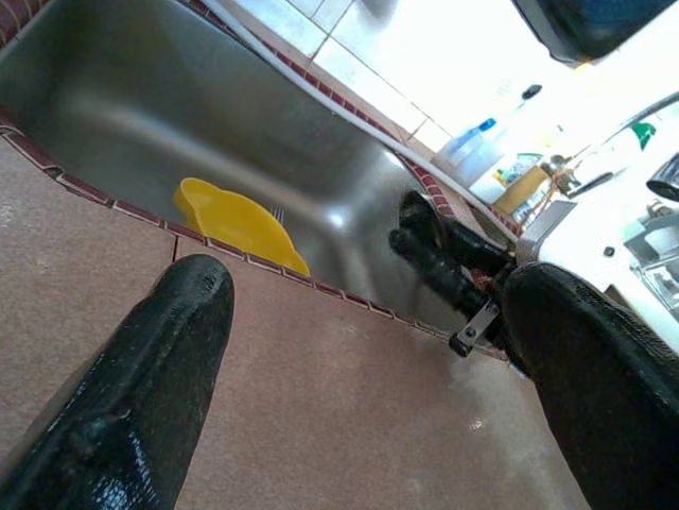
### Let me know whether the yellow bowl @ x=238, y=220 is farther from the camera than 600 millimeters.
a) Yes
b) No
b

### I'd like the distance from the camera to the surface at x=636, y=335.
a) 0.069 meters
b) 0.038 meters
a

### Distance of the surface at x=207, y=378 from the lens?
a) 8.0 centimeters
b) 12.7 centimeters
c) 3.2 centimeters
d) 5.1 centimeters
a

